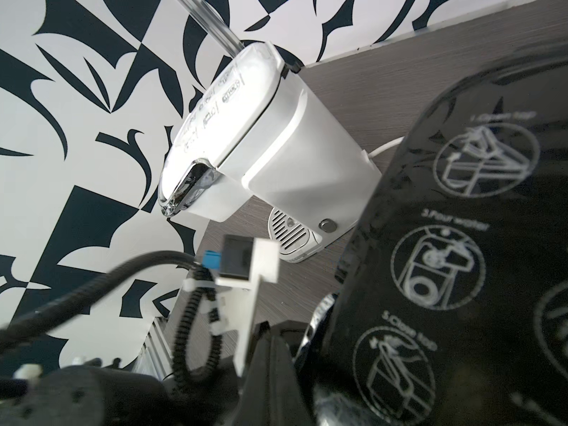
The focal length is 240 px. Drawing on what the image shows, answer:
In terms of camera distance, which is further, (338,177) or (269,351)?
(338,177)

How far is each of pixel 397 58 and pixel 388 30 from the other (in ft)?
0.258

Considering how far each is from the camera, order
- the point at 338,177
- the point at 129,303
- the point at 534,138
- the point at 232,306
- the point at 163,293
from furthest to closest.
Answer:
1. the point at 163,293
2. the point at 129,303
3. the point at 338,177
4. the point at 232,306
5. the point at 534,138

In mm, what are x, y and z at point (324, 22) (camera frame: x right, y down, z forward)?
(80, -354, 482)

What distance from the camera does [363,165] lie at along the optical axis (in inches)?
11.35

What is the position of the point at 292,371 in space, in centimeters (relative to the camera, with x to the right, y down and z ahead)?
(0.2, 4.3, 7.0)

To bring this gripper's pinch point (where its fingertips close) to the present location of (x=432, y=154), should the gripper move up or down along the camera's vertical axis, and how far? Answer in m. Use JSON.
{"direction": "up", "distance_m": 0.070}

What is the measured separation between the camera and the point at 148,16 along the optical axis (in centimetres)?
51.9

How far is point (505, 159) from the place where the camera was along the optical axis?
0.068 m

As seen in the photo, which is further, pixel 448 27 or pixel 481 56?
pixel 448 27

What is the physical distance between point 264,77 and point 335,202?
0.154 metres

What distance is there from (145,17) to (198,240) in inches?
20.41

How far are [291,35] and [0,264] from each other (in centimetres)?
74.5

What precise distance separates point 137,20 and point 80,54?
0.452 feet

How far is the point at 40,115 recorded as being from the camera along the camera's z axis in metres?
0.443

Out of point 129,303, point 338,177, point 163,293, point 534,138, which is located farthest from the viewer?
point 163,293

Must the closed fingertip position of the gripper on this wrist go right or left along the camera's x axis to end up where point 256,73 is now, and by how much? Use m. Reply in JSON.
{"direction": "left", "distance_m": 0.021}

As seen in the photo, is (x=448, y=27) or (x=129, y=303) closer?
(x=448, y=27)

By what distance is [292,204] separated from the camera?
27.7 cm

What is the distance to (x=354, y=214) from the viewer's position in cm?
32.1

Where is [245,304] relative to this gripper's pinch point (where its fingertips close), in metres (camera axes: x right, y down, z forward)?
(-0.025, 0.010, 0.077)

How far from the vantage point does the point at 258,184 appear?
0.798 ft

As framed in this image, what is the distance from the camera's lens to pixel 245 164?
0.750 feet

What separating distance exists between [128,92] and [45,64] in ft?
0.445

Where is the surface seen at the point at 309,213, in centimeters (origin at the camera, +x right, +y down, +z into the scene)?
(3.1, 0.1, 29.6)

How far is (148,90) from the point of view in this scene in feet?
1.802

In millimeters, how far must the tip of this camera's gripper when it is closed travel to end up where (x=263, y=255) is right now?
86
